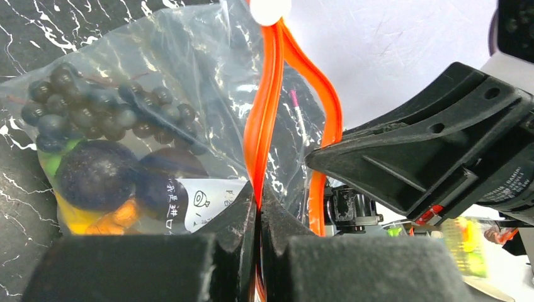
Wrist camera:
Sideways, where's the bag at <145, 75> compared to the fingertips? 16.8 centimeters left
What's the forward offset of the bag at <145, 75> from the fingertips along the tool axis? 25.5 centimeters
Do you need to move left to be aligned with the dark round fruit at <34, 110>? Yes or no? yes
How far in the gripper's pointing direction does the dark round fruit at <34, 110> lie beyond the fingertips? 13.3 centimeters
